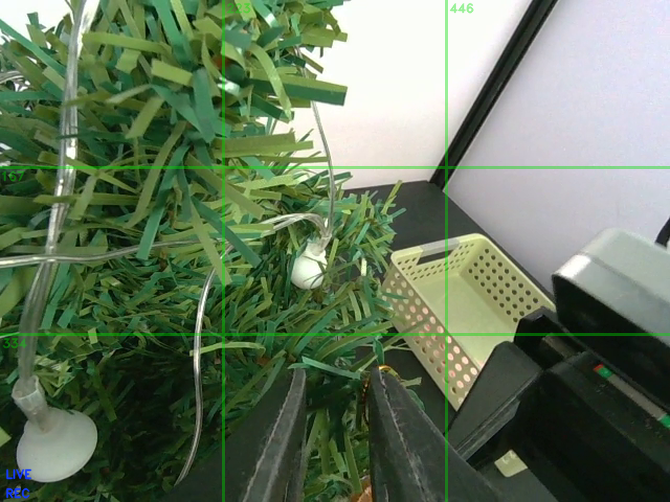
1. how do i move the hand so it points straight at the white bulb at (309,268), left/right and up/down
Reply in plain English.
The end effector points straight at the white bulb at (309,268) after shifting 0.4 inches to the left and 0.1 inches up.
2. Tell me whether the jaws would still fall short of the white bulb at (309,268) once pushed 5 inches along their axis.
No
